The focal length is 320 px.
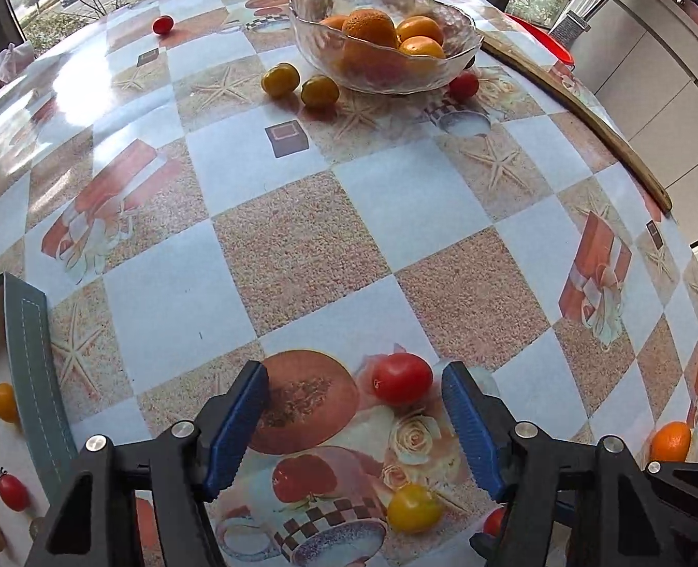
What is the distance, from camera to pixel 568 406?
0.442 feet

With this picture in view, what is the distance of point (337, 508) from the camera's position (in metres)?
0.112

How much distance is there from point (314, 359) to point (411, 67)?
0.509ft

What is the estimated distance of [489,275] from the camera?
0.152 meters

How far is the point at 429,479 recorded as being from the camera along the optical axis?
119 mm

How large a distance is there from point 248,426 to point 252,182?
0.382ft

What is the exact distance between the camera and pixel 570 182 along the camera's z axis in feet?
0.599

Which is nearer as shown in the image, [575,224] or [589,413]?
[589,413]

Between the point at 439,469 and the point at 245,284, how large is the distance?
0.394ft

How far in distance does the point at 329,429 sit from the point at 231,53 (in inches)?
10.08

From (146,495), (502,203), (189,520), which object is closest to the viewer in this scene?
(189,520)

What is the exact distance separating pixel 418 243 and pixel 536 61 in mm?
278

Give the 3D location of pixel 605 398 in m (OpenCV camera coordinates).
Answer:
(0.155, 0.070, 0.138)

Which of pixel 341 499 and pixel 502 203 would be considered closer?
pixel 341 499

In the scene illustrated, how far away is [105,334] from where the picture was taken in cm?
12.1

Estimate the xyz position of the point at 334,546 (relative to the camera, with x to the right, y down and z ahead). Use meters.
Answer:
(-0.007, 0.116, 0.106)

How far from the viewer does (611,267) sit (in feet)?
0.543

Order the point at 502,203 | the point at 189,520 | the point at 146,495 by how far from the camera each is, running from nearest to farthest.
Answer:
the point at 189,520 < the point at 146,495 < the point at 502,203

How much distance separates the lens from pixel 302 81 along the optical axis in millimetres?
179

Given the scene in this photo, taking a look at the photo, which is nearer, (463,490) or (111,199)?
(463,490)

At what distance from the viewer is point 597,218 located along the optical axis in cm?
17.7

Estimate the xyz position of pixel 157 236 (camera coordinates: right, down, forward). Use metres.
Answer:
(-0.096, -0.023, 0.138)

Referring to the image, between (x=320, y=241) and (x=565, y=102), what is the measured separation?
26.7 centimetres
